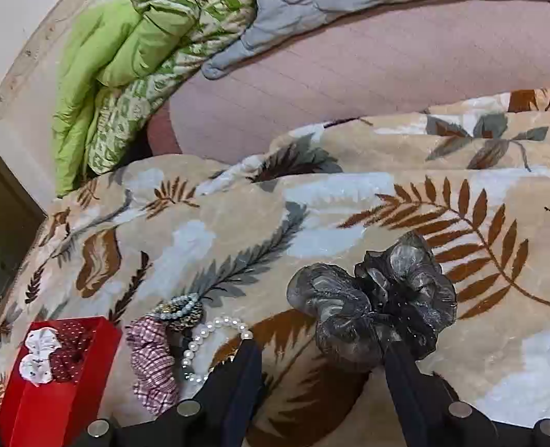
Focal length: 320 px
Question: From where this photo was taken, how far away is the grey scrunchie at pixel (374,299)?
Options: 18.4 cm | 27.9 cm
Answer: 18.4 cm

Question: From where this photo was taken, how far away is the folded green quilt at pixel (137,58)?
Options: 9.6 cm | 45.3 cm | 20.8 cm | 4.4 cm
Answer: 45.3 cm

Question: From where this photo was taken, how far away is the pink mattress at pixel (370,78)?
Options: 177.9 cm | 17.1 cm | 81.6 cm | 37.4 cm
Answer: 37.4 cm

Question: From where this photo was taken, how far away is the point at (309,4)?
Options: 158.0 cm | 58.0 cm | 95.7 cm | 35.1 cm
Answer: 35.1 cm

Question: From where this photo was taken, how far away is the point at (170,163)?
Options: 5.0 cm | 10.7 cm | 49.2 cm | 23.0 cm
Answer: 49.2 cm

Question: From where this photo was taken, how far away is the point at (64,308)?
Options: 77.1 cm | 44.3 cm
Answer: 44.3 cm

